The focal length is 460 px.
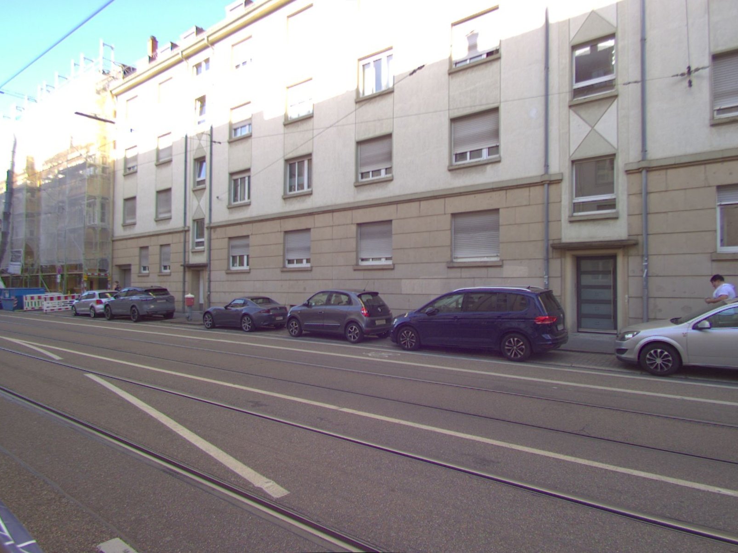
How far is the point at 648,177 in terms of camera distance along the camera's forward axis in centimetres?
1240

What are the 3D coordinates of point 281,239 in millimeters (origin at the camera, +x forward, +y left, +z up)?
(20752, 3989, 1630)

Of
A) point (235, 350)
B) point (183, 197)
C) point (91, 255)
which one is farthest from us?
point (91, 255)

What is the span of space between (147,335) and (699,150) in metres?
16.3

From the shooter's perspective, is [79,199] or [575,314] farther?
[79,199]

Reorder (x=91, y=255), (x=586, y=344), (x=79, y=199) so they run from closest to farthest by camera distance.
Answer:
(x=586, y=344) < (x=79, y=199) < (x=91, y=255)

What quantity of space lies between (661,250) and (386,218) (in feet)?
28.7

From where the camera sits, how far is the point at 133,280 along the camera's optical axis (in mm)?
28838

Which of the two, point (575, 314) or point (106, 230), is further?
point (106, 230)

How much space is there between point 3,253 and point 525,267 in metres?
41.9

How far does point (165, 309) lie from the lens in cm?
2140

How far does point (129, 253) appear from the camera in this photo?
29.3 metres

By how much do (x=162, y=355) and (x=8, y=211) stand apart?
3787cm

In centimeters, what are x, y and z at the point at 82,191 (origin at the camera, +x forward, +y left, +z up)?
(2942, 1869, 538)

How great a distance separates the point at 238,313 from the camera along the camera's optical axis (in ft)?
54.4

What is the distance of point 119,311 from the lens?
21.8 m

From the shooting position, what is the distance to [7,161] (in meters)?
39.1

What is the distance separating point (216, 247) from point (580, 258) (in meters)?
17.3

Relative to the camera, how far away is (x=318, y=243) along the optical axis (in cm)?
1938

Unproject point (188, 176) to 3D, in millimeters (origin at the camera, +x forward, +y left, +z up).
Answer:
(25395, 10087, 5424)

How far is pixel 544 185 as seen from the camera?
14.0m

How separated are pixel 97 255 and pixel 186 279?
29.5 feet

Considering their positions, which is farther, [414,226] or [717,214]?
[414,226]
